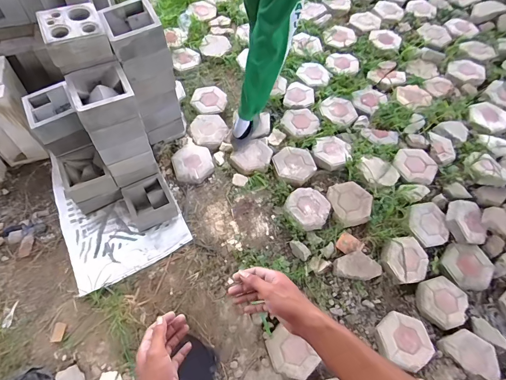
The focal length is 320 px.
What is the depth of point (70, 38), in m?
1.10
